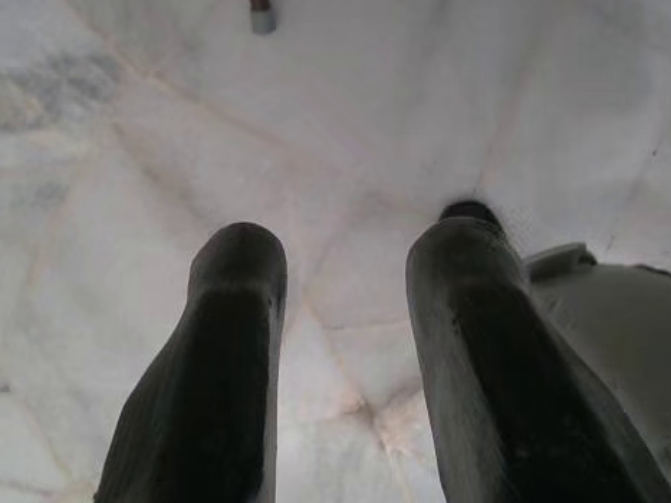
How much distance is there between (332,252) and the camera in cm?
62.3

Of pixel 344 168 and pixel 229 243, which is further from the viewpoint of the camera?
pixel 344 168

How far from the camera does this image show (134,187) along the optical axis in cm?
63.3

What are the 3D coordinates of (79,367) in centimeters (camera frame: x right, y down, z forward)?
(-29.3, 13.2, 67.2)

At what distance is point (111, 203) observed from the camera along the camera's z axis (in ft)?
2.095

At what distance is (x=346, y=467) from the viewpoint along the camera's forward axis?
0.657 metres

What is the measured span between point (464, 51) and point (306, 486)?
1.608 feet

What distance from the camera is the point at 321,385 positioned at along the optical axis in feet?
2.122

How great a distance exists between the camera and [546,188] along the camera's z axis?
0.589 meters

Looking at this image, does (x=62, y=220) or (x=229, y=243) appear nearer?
(x=229, y=243)

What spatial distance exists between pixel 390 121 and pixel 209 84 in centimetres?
19.2

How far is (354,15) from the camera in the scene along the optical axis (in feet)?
1.922

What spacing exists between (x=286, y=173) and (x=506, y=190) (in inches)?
8.72

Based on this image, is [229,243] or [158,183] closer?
[229,243]

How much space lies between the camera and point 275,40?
0.597 metres

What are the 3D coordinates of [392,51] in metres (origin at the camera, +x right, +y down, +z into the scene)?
(0.057, -0.200, 0.587)

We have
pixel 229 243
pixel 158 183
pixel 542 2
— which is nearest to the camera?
pixel 229 243

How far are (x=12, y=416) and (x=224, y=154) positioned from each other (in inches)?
16.00

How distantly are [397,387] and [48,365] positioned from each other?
399 millimetres

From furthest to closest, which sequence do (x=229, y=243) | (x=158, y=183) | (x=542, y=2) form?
(x=158, y=183) > (x=542, y=2) > (x=229, y=243)

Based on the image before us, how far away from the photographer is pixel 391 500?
25.82 inches

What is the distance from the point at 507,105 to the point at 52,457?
64.2 cm

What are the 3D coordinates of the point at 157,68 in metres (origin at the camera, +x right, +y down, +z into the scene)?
(-0.189, -0.194, 0.613)
